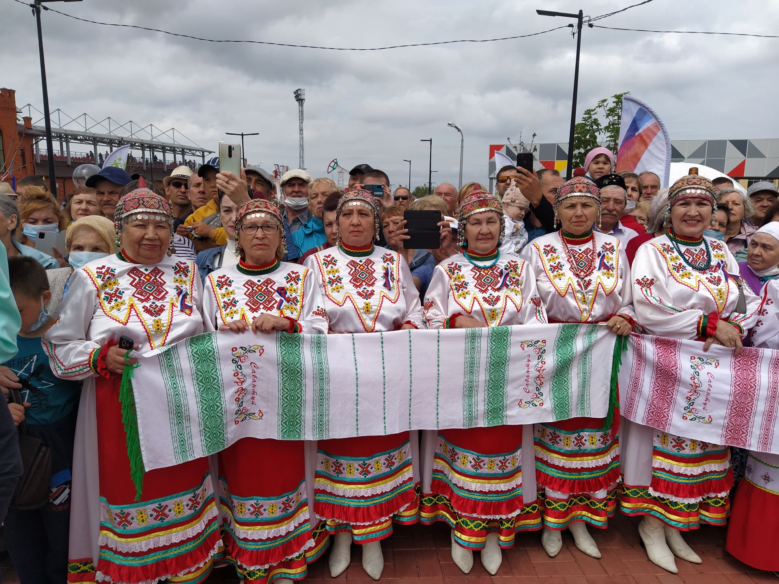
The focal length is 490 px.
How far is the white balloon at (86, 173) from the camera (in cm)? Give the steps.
Edge pixels: (74, 185), (97, 165)
True span ~ 36.4 cm
Span in the image = sqrt((97 - 74)**2 + (185 - 165)**2) = 30 px
Distance from the camera = focal length * true span / span in the image = 490 * 36.4 / 30 = 594.5 cm
